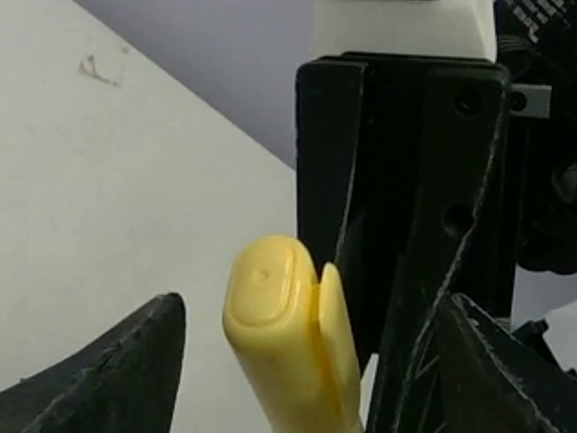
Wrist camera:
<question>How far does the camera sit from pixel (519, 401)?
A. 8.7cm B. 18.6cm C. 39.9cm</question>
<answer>A.</answer>
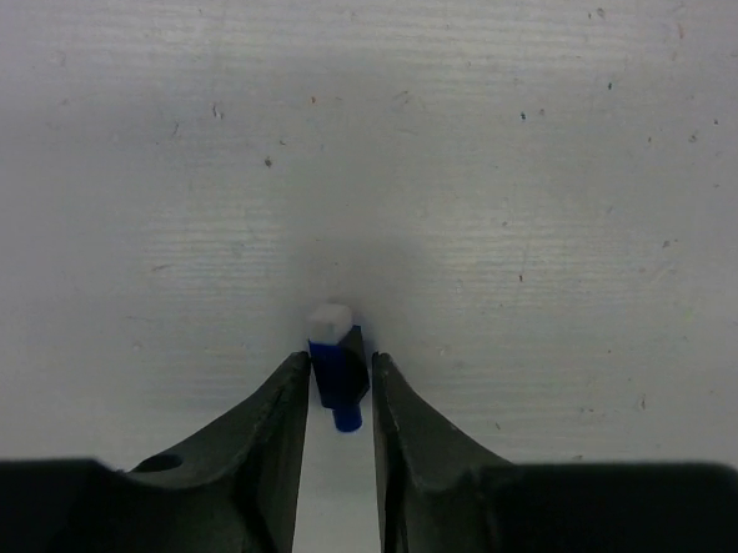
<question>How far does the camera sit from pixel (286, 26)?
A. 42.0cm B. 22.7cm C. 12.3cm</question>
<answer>C.</answer>
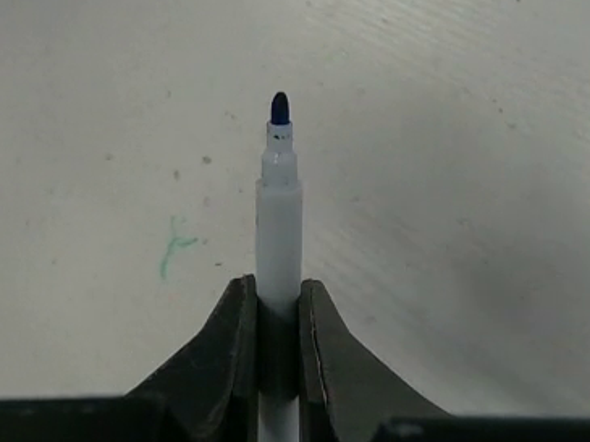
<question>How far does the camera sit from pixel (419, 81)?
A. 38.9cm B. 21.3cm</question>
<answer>B.</answer>
